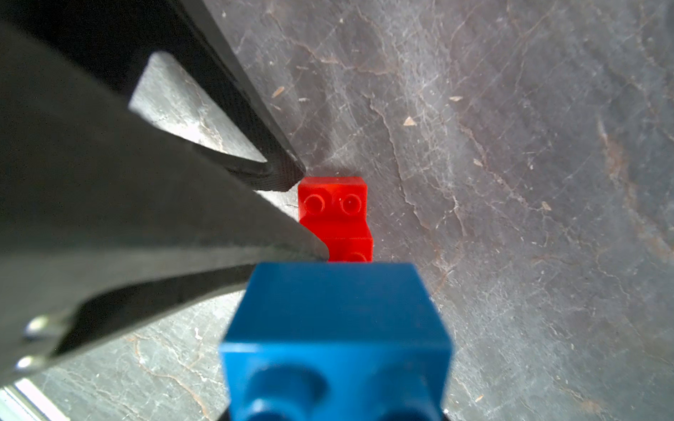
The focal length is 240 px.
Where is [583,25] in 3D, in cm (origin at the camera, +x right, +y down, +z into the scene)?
(11.5, -8.0, 11.3)

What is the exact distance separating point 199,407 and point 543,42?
281 mm

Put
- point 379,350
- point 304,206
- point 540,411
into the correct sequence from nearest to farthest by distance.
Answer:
point 379,350
point 304,206
point 540,411

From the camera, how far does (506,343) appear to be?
16.0 cm

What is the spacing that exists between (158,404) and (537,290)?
255 mm

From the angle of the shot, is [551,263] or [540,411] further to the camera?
[540,411]

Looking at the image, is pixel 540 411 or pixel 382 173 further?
pixel 540 411

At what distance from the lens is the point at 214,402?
0.163 m

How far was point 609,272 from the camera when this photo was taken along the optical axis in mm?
149

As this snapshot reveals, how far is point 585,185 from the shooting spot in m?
0.134

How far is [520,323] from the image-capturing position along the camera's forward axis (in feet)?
0.513

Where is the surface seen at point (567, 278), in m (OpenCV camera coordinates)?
(0.139, 0.038, 0.149)

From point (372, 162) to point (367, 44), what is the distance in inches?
2.01

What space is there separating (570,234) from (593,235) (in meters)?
0.014

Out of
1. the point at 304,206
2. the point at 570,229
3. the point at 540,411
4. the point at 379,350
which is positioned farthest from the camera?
the point at 540,411

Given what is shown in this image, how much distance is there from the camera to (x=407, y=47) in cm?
11.1

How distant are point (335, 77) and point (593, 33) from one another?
0.123 metres

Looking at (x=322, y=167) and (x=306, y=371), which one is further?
(x=322, y=167)

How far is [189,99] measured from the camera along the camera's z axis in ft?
0.371

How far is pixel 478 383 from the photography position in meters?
0.168

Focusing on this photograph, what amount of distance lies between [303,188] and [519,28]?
12.2 centimetres

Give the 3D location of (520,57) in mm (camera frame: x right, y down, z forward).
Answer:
(88, -68, 115)

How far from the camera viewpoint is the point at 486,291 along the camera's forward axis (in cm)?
14.9
